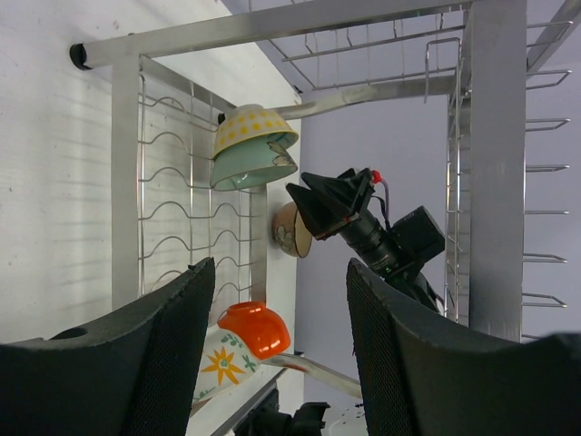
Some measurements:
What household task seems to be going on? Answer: loading or unloading a dish rack
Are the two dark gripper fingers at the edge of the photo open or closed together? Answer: open
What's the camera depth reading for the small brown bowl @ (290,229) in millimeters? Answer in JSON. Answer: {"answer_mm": 743}
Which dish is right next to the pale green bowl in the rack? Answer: The yellow polka-dot bowl is right next to the pale green bowl.
